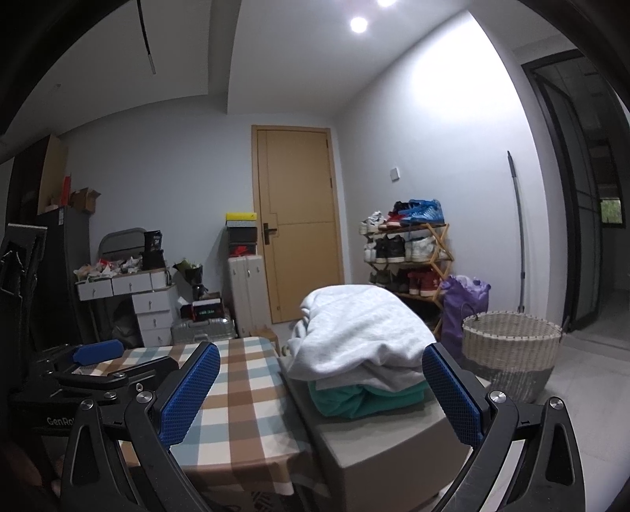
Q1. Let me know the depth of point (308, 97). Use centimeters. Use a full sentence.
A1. Point (308, 97) lies at roughly 191.5 centimeters from the camera.

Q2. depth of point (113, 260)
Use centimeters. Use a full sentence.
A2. In this image, the depth of point (113, 260) is roughly 157.3 centimeters.

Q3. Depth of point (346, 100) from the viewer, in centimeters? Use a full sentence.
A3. The range from the camera to point (346, 100) is 201.5 centimeters.

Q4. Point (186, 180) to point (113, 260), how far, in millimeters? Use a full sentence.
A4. The distance of point (186, 180) from point (113, 260) is about 995 millimeters.

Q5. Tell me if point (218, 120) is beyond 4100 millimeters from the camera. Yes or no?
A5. no

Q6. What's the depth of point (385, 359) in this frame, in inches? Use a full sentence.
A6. The distance between the lens and point (385, 359) is 12.7 inches.

